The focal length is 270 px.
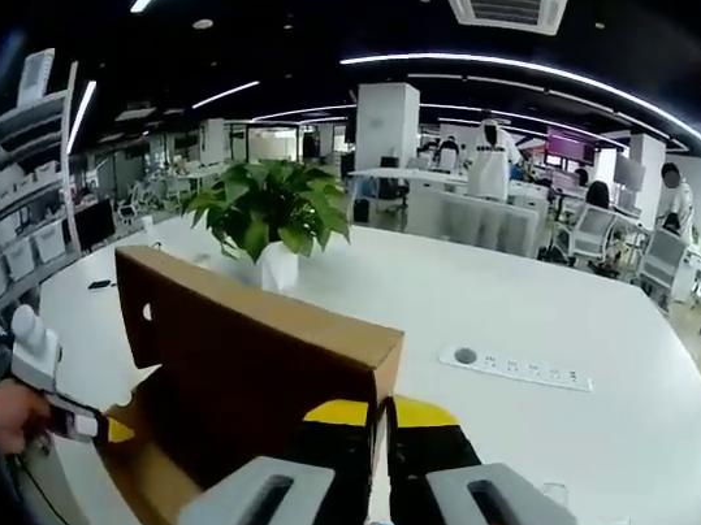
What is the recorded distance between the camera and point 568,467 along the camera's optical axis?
0.189 metres

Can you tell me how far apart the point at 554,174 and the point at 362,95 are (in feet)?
13.359

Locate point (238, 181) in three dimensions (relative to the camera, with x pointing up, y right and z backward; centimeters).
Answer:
(15.0, -21.0, -46.5)

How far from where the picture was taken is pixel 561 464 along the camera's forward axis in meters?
0.198

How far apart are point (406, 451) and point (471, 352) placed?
42.7 cm

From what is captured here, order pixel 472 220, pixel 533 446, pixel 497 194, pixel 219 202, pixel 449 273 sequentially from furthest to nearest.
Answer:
pixel 497 194
pixel 472 220
pixel 449 273
pixel 219 202
pixel 533 446

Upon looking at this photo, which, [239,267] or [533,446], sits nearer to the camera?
[533,446]

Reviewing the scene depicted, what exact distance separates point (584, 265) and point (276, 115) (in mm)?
6649

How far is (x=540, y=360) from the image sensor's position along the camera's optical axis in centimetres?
38.5

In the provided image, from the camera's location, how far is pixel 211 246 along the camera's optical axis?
3.070 ft

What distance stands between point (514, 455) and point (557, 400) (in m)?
0.135

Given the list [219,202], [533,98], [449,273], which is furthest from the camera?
[533,98]

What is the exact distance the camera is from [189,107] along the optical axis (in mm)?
4551

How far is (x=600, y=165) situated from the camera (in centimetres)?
311.0

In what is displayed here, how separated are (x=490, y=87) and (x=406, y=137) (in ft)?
7.113

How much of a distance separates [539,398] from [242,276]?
72.3 cm

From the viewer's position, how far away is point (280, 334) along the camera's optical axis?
0.339 feet

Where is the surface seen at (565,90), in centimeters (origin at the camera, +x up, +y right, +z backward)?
(330.2, 384.4, -315.5)

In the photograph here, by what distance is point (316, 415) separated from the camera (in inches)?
3.32

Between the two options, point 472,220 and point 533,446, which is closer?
point 533,446

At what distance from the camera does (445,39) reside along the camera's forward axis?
2.676 m

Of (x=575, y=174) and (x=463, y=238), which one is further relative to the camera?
(x=575, y=174)

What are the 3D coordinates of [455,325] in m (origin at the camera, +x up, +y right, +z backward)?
(-0.125, 0.206, -0.504)
